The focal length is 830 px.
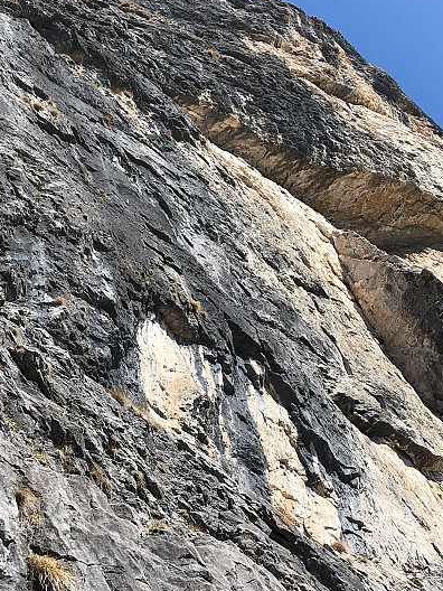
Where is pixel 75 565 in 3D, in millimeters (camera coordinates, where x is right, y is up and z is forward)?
(-1455, -2689, 8044)

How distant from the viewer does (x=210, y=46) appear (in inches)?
1254

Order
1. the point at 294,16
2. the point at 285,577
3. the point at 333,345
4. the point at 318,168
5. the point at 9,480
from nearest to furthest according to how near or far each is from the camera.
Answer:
the point at 9,480
the point at 285,577
the point at 333,345
the point at 318,168
the point at 294,16

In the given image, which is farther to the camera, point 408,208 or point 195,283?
point 408,208

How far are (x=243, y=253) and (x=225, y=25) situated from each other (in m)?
17.9

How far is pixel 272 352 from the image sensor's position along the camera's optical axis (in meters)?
16.3

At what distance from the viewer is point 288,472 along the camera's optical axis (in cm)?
1412

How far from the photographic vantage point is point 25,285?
12.1 meters

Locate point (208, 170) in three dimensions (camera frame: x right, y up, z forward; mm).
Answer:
(-357, 3308, 22796)

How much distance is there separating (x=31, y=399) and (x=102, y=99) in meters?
12.5

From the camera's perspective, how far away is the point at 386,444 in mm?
17365

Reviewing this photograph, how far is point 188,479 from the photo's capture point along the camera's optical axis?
11.1 metres

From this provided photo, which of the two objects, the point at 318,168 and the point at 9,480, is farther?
the point at 318,168

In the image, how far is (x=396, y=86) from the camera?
37533 mm

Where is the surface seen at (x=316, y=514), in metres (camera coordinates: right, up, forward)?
(1.59, -3.66, 13.74)

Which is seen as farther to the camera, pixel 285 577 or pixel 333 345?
pixel 333 345

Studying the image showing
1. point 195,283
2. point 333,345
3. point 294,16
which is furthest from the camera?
point 294,16

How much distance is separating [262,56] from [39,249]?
71.3ft

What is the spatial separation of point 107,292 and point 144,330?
0.93m

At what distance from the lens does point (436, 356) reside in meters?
21.8

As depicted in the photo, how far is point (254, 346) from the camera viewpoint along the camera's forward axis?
52.3 ft

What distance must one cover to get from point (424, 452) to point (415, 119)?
2188 cm

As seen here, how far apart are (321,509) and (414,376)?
859 centimetres
